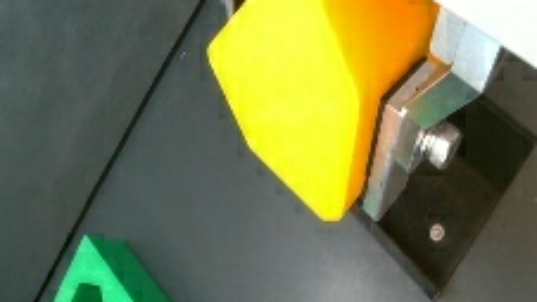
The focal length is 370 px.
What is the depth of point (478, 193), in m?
0.278
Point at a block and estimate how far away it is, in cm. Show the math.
Location: (305, 65)
Edges: (234, 16), (377, 110)
Apparent size = √((377 - 234)² + (110 - 16)²) = 171 px
Actual size ≈ 5.3 cm
Distance = focal length · actual size / apparent size = 370 · 5.3 / 171 = 11.5 cm
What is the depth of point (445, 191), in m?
0.287
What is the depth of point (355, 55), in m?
0.103
